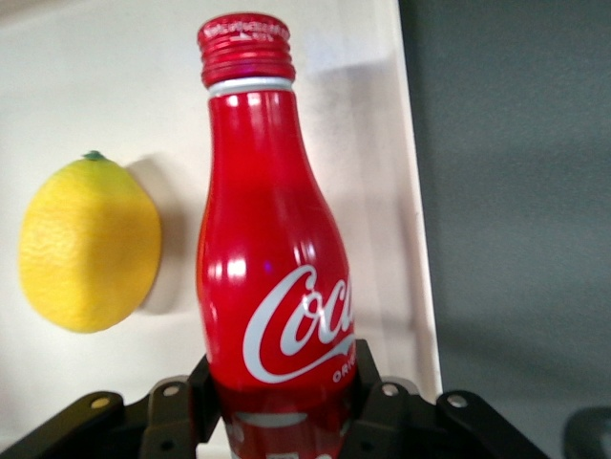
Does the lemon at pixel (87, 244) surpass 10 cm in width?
No.

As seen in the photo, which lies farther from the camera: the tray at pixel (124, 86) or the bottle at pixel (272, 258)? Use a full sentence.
Between the tray at pixel (124, 86) and the bottle at pixel (272, 258), the greater distance from the camera belongs to the tray.

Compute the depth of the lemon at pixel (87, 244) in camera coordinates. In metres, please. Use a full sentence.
The camera sees the lemon at pixel (87, 244) at a depth of 0.15 m.

